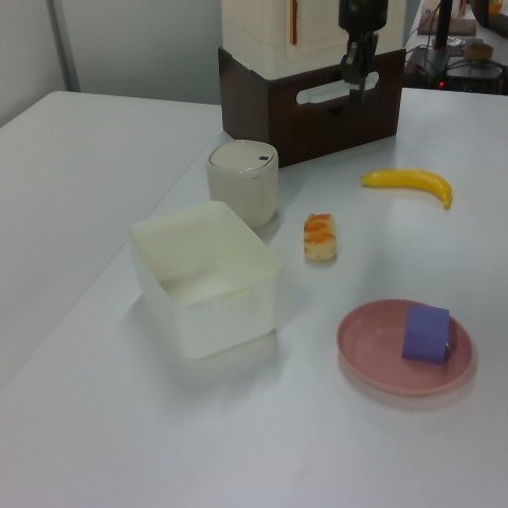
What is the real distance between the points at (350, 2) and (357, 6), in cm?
1.3
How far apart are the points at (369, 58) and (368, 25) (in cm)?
7.9
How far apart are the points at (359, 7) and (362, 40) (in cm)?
4.9
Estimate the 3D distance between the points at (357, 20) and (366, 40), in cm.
5.2
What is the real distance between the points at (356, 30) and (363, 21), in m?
0.017
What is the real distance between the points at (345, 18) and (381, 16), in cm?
5.4
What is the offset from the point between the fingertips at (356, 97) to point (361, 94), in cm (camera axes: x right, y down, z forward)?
0.5, -0.1, -1.8
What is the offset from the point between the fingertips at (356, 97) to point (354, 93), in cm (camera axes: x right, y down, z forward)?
-0.8, -0.3, -1.9
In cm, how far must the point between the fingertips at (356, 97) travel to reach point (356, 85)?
3.6
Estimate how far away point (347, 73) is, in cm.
103.3
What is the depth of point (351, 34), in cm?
100.2
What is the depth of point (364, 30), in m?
0.991
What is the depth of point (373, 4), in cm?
96.6
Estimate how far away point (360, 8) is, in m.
0.974
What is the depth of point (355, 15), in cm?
98.2
